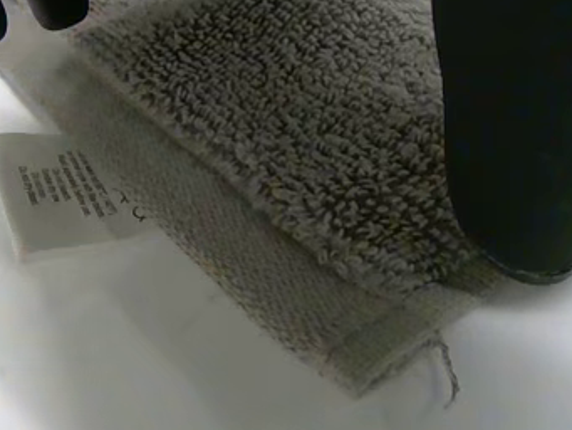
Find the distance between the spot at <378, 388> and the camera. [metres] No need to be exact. It's roughly 0.10m from the lens.
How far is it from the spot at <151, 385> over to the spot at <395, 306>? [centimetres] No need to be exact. My estimate is 4cm.
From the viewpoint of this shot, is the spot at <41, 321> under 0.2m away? yes
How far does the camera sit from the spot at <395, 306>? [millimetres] The camera is 104mm from the spot at <395, 306>.
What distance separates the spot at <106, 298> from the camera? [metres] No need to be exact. Approximately 0.12m.
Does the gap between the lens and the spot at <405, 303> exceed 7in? no
